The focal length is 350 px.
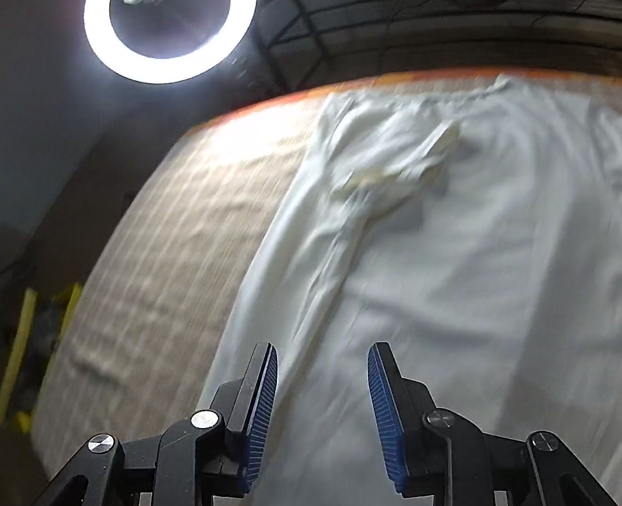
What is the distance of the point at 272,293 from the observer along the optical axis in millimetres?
267

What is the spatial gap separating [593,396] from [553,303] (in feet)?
0.209

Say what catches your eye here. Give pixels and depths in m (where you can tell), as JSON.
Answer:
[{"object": "ring light", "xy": [170, 4]}, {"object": "metal rack", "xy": [500, 11], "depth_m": 0.601}]

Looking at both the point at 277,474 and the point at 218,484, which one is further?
the point at 277,474

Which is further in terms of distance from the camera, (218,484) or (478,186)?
(478,186)

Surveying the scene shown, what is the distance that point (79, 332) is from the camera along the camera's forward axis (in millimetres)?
423

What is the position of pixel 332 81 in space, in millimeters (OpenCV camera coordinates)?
(69, -577, 1083)

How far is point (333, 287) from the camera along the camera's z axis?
0.250 metres

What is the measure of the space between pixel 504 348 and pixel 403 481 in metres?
0.141

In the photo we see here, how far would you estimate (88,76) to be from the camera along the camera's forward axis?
6.355ft

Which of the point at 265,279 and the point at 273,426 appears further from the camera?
the point at 265,279

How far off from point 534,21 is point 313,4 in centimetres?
86.3

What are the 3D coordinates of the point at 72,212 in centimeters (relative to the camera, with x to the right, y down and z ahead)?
(-143.6, -24.9, 175.1)

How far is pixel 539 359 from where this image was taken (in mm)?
161

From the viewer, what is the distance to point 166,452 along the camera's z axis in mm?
63

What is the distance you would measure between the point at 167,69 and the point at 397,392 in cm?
56.1

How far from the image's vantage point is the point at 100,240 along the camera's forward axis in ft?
4.308

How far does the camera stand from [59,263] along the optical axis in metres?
1.493
